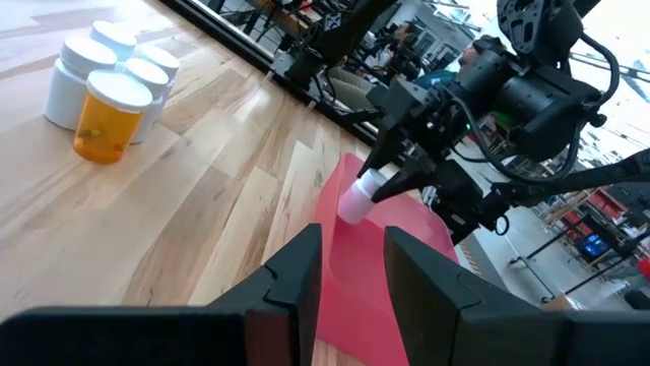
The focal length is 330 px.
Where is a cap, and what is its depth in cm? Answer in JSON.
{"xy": [140, 69], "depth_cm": 29.1}
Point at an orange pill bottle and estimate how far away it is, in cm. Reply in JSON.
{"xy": [118, 97], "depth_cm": 25.1}
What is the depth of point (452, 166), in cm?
34.3
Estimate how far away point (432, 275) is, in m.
0.07
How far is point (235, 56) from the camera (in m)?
0.68
